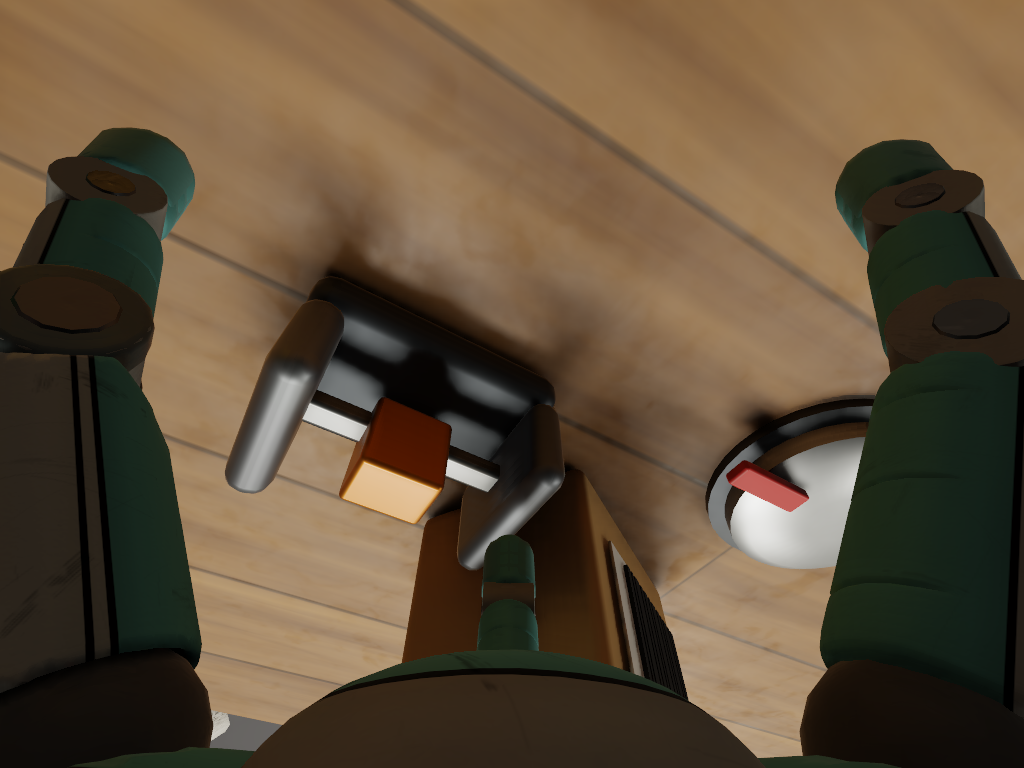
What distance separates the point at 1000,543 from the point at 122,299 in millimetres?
126

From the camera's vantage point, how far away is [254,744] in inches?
33.43

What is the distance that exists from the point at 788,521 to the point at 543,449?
191mm

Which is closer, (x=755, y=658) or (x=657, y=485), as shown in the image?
(x=657, y=485)

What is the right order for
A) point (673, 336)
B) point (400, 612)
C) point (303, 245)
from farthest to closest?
point (400, 612) > point (673, 336) > point (303, 245)

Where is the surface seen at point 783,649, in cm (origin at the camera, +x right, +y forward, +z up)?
(25.7, 49.1, -25.1)

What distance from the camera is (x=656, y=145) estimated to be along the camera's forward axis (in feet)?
0.733

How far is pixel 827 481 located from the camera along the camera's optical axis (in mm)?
309

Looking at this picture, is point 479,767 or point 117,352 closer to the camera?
point 479,767

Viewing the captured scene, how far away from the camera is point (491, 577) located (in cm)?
20.8

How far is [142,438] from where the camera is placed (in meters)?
0.073

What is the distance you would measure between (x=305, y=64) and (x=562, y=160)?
11.0 cm

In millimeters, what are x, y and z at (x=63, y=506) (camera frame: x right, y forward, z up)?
(-52, 60, -14)

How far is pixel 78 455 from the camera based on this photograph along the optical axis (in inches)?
2.55

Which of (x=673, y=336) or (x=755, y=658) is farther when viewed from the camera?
(x=755, y=658)

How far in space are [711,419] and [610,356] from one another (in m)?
0.082

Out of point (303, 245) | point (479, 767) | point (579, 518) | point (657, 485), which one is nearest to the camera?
point (479, 767)

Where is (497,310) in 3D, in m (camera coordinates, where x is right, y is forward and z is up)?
(-0.008, 0.272, 0.039)

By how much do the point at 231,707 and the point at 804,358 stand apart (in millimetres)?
663

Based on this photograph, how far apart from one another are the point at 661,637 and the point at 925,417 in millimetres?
304

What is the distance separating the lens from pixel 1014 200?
0.237m

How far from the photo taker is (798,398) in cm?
30.7

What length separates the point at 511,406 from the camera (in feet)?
0.920
